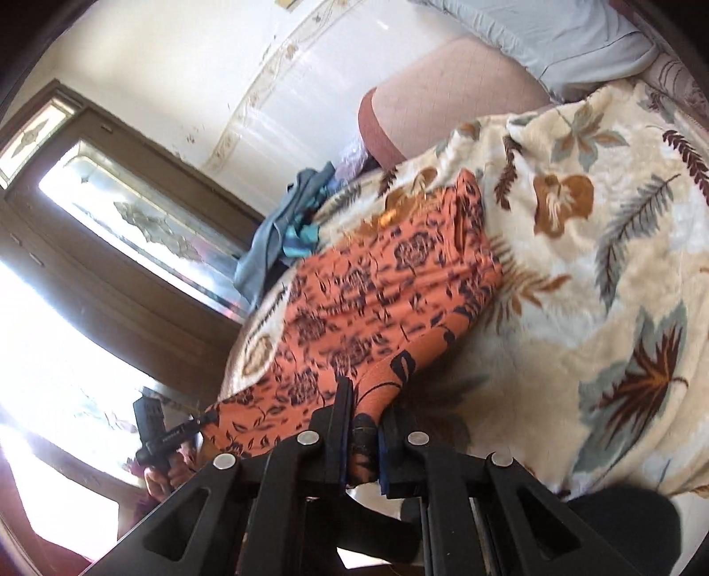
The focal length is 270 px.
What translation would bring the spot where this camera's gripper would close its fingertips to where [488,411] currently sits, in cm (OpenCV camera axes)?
(12.1, 5.7, 9.7)

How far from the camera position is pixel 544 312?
21.4cm

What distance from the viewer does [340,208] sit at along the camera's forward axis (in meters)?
0.757

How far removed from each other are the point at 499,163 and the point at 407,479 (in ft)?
1.648

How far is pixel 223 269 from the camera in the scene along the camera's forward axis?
1229mm

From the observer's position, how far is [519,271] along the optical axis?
0.862 feet

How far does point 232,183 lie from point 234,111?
44.8 centimetres

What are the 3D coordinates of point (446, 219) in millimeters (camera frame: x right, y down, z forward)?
(138, -147, 397)

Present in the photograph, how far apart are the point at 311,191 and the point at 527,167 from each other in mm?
735

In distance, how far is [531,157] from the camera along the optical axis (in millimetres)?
328

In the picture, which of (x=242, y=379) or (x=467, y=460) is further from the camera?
(x=242, y=379)

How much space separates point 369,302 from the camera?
437 millimetres

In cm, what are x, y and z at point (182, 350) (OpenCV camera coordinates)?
(-77.8, 16.5, 101.0)

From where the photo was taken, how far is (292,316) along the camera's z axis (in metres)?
0.565

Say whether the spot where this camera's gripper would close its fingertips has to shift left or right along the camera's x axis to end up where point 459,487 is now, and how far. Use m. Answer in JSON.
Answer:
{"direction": "right", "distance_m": 0.025}

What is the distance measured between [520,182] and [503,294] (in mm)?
219

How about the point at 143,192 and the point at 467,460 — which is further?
the point at 143,192

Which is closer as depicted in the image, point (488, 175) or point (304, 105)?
point (488, 175)

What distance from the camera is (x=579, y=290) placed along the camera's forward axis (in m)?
0.204

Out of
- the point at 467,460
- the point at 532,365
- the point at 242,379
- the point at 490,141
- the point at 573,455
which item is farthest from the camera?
the point at 242,379

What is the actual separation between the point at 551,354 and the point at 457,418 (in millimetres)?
113

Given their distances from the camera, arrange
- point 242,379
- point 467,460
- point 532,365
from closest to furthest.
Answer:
1. point 467,460
2. point 532,365
3. point 242,379

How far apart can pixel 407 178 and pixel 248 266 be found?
0.551 m

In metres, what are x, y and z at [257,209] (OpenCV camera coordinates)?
(-0.566, -0.574, 1.368)

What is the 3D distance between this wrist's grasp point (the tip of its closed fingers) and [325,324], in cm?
37.2

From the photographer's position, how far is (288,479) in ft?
0.199

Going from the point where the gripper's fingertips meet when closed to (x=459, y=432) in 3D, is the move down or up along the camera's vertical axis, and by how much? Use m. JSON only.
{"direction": "down", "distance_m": 0.082}
